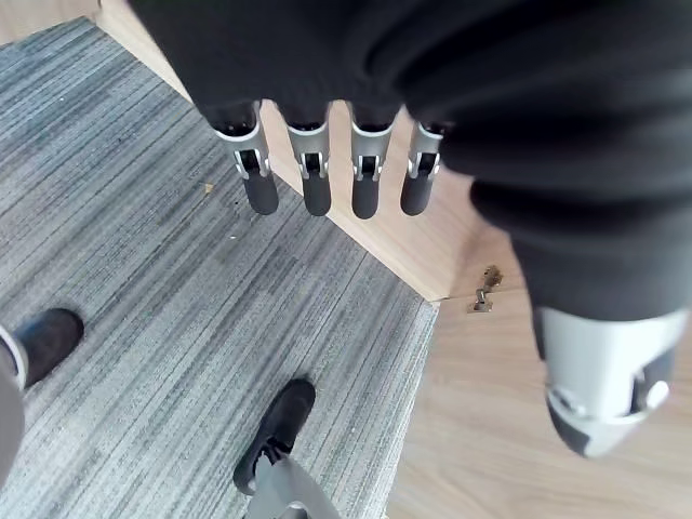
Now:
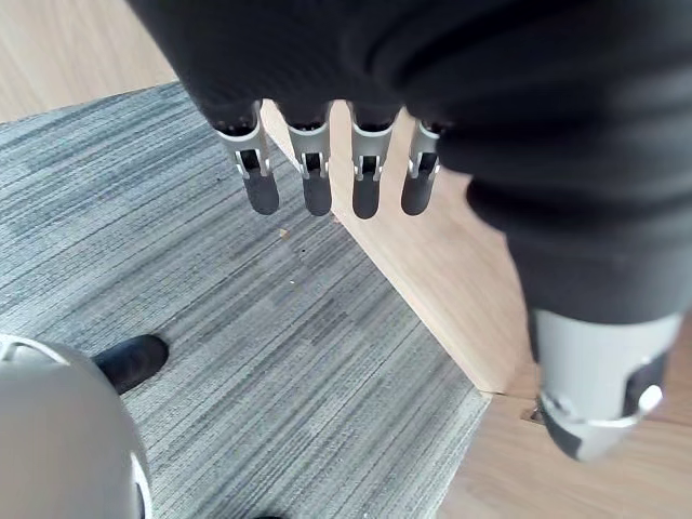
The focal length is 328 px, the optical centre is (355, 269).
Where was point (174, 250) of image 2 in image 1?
[92, 226]
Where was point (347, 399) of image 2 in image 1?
[315, 336]
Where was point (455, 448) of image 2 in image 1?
[418, 354]
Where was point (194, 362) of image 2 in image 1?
[150, 337]
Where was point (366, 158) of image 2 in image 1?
on the gripper
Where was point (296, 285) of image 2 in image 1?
[239, 240]
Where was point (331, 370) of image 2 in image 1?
[293, 313]
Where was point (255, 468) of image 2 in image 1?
[242, 418]
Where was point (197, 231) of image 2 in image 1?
[112, 202]
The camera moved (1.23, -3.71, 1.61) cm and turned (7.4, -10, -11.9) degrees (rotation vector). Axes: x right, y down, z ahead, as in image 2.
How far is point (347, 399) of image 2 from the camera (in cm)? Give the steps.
Match in image 1: (315, 336)
Lens distortion: small
With the camera's turn undone = (315, 336) rotated by (-7.4, 10, 11.9) degrees = (354, 376)
Parallax in y = 376 - 399 = -23 px
Pixels from centre = 376 - 269 = 107 px
Depth = (focal length * move down - pixels from centre * move ahead) / parallax = (328 * (-3.71) - 107 * 1.61) / (-23) = (-1216.88 - 172.27) / (-23) = -1389.15 / (-23) = 60.4 cm
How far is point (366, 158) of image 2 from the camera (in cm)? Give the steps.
Match in image 1: it moves with the camera, so can't triangulate
Estimated depth: about 15.2 cm
